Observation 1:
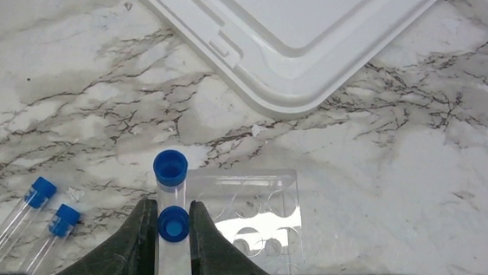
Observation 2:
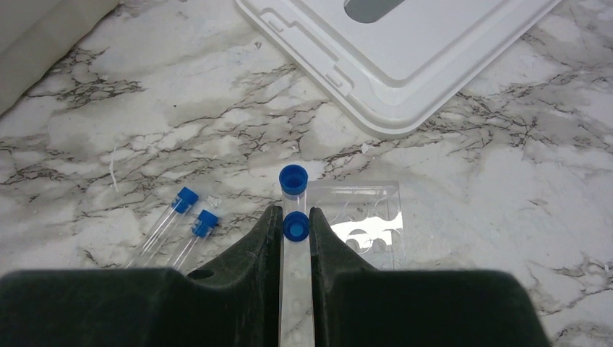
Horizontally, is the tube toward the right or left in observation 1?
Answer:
Left
